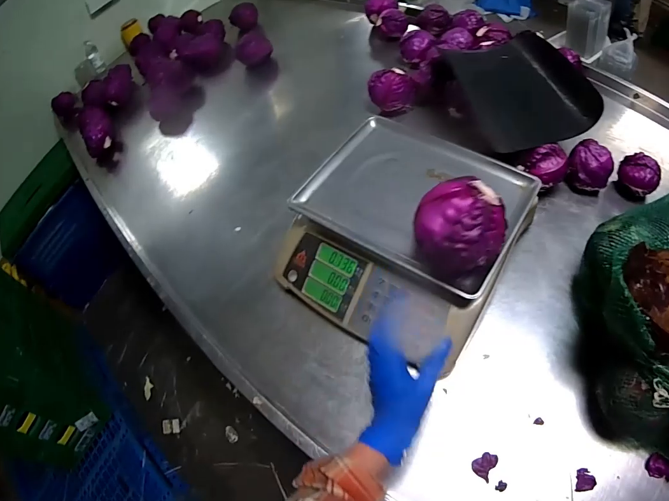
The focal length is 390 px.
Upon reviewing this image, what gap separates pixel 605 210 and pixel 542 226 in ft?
0.499

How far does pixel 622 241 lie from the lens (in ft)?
1.393

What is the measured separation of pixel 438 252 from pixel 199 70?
1056mm

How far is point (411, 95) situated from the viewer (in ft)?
2.645

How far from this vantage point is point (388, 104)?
2.700 feet

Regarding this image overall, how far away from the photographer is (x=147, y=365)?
4.954 feet

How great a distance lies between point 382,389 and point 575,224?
48.7 cm

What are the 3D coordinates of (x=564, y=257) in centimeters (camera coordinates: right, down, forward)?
(39.0, 0.9, 58.7)

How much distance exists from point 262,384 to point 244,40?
3.110 ft

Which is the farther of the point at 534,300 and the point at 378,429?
the point at 534,300

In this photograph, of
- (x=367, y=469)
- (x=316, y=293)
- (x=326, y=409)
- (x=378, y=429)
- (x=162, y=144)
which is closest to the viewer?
(x=367, y=469)

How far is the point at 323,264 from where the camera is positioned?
24.34 inches

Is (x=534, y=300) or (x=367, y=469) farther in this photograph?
(x=534, y=300)

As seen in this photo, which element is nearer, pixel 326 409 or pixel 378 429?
pixel 378 429

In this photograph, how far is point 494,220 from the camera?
0.434 meters

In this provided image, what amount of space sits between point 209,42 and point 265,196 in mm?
728

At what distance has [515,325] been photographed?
0.548 meters

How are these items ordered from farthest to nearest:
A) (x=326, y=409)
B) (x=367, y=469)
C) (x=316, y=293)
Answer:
(x=316, y=293), (x=326, y=409), (x=367, y=469)

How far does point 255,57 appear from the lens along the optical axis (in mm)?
1046

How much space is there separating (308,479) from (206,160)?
30.11 inches

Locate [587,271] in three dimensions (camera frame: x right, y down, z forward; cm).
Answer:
(36.8, 2.9, 48.8)

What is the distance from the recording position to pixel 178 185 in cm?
89.0

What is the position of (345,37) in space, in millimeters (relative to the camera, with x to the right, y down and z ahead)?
(-5, -1442, 2402)
